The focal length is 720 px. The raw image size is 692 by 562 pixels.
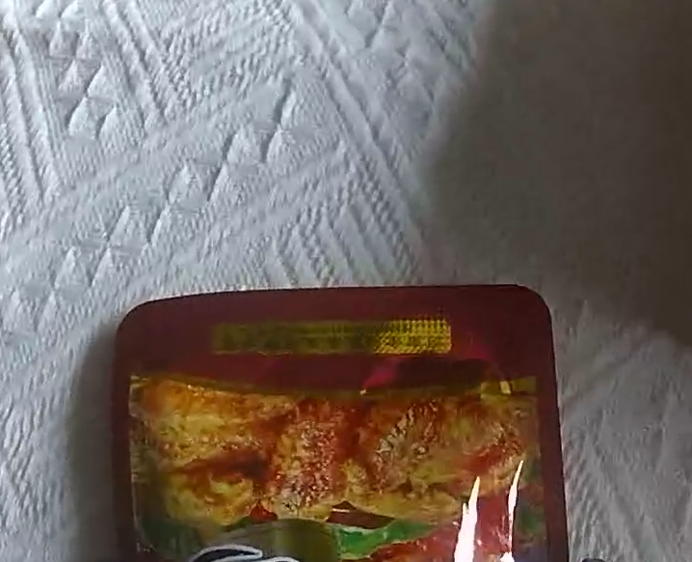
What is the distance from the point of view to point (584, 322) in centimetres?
16.7

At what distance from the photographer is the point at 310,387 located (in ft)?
0.460

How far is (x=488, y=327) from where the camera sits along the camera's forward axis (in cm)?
14.6

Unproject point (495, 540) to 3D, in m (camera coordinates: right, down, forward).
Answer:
(0.029, 0.050, 0.132)

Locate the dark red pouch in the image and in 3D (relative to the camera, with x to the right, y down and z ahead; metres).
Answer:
[344,494], at (0.000, 0.040, 0.133)

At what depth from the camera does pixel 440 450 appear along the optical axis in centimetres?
13.7

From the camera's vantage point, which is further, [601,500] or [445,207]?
[445,207]

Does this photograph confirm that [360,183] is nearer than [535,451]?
No

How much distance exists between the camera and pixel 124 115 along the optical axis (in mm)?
188

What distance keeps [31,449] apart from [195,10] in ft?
0.429

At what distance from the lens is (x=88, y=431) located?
156 millimetres

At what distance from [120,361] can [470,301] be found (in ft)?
0.244

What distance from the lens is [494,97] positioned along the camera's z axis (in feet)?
0.621

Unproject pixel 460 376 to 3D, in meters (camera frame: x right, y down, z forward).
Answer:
(0.023, 0.019, 0.142)

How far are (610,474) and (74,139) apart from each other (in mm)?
161

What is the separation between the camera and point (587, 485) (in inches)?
6.00

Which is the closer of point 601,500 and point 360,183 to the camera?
point 601,500

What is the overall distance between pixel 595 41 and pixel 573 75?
1.7cm
